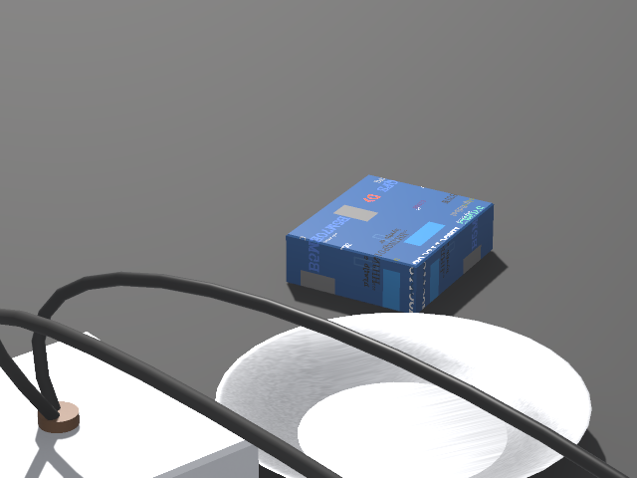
Q: Are the camera and the spot at pixel (425, 321) separated by more than 300 cm?
A: No.
Q: Give me the depth of the plate at (402, 409).
A: 100.4 cm.
Q: For this image, determine the depth of the box at (389, 244).
A: 110.2 cm.
